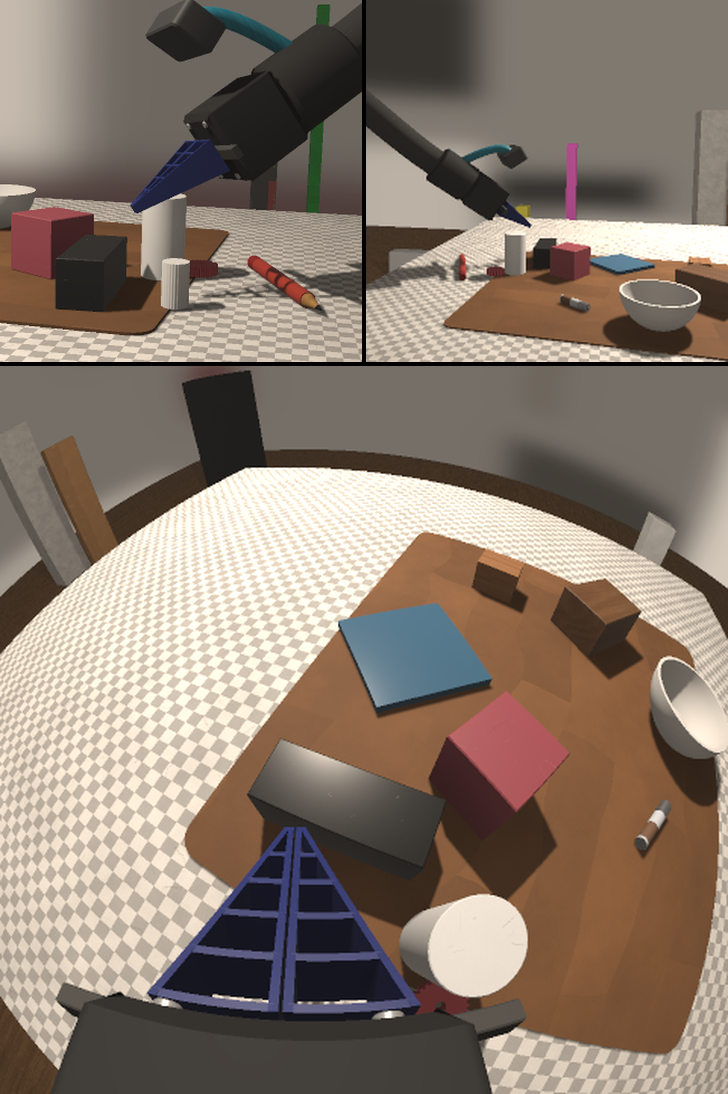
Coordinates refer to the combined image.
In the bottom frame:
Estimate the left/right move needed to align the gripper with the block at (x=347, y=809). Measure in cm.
right: 2.1 cm

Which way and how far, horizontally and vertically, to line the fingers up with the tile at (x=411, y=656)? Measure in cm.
right: 7.5 cm, then up: 3.4 cm

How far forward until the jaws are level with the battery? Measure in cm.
1.4 cm

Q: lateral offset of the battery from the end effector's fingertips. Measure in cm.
right: 22.2 cm

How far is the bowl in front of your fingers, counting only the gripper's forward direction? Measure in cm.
7.8 cm

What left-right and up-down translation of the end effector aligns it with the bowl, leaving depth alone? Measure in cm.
right: 33.5 cm, then up: 2.6 cm

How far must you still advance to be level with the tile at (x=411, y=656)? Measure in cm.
14.2 cm

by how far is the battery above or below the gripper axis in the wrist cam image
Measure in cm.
down: 3.3 cm

